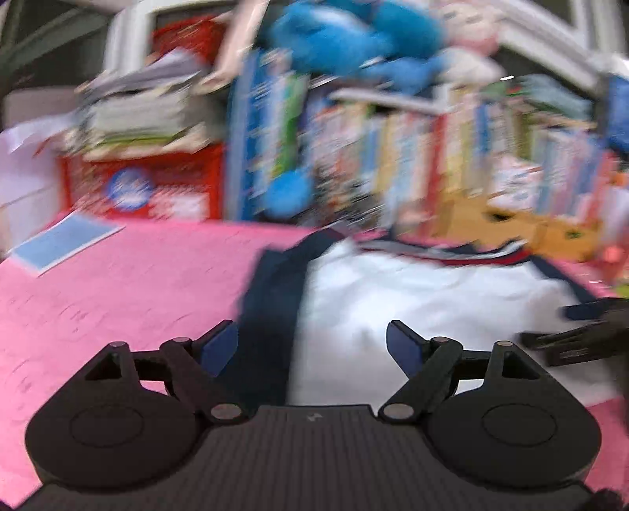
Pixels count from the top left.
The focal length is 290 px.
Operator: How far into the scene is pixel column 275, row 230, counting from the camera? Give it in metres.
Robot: ~0.445m
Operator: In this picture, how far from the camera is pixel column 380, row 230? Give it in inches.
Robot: ~19.6in
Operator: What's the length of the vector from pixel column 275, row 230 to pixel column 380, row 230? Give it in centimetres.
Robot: ~18.1cm
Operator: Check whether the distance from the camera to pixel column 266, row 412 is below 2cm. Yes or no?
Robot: no
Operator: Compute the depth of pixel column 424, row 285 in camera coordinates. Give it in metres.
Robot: ~0.295m
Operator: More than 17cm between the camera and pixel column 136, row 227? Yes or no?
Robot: yes
